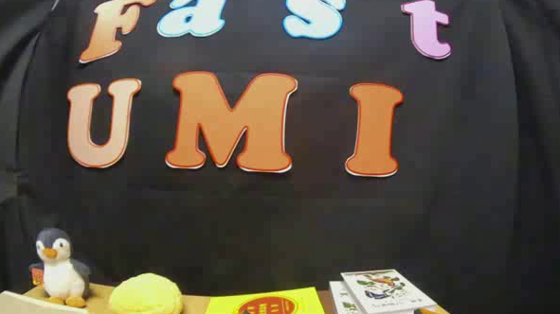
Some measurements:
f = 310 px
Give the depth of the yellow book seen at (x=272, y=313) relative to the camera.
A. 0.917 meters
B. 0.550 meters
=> B
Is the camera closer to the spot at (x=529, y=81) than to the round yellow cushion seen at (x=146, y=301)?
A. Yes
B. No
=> B
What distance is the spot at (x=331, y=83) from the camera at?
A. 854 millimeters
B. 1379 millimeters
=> A
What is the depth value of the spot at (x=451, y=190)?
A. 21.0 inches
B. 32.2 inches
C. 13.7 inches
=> B
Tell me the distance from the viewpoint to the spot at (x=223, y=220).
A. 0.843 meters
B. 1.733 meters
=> A
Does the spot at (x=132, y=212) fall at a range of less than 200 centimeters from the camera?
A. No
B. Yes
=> B
